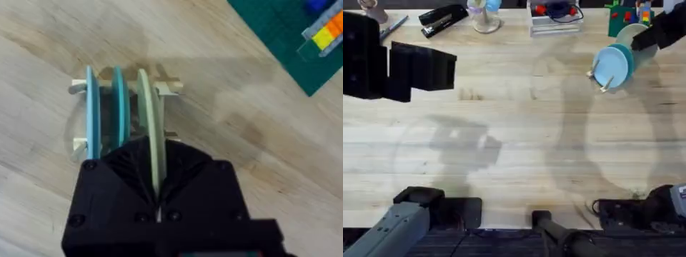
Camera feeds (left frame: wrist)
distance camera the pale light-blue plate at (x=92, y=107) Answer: Roughly 20.6 cm
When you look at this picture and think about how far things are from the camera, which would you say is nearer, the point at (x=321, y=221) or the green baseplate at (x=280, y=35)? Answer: The green baseplate at (x=280, y=35)
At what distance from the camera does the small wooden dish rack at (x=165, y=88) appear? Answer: Roughly 30.0 cm
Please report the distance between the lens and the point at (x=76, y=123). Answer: Roughly 30.7 cm
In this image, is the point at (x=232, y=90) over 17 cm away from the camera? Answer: Yes
